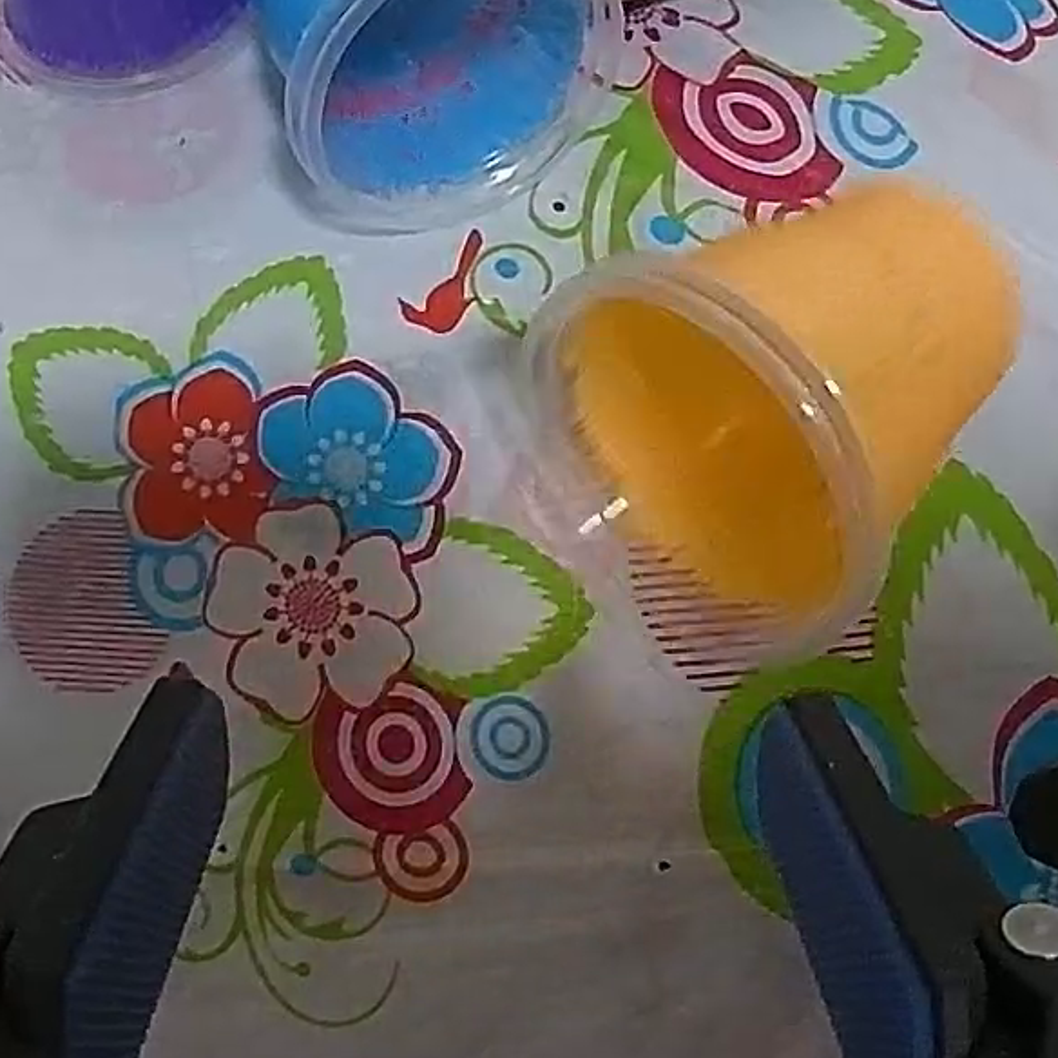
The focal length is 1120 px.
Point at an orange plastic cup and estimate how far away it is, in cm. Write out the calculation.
Location: (716, 452)
Edges: (632, 575), (862, 191)
Span in pixels = √((862 - 632)² + (575 - 191)²) = 448 px
Physical span ≈ 9.0 cm
Distance from the camera = focal length · physical span / span in pixels = 1120 · 9.0 / 448 = 22.5 cm
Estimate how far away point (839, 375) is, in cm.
17.4
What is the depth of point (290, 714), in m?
0.201
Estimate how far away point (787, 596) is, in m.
0.211
